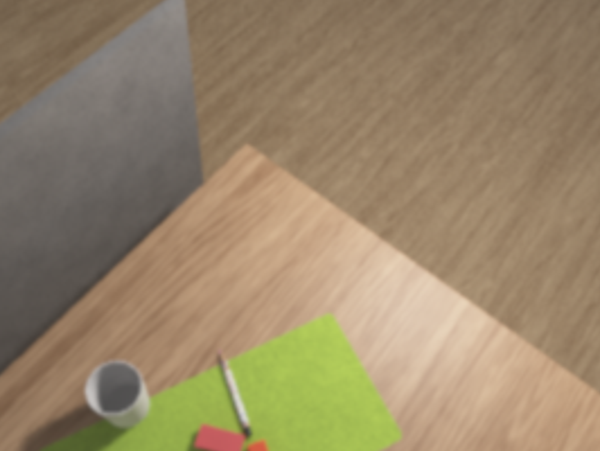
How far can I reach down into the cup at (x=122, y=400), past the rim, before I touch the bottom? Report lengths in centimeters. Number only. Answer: 9.7
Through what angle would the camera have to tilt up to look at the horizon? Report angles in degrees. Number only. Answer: 60
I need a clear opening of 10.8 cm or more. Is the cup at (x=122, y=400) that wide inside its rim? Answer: No
